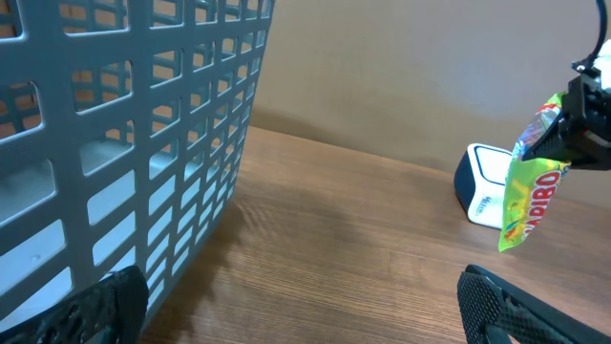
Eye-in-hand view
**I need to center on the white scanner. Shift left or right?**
right

